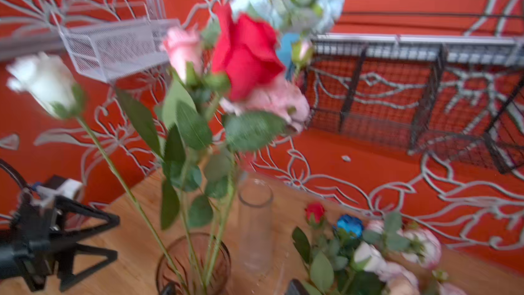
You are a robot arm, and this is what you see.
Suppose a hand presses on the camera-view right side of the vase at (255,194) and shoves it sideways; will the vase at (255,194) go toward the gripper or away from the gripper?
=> toward the gripper
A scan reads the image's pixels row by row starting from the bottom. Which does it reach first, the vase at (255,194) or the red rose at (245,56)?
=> the vase
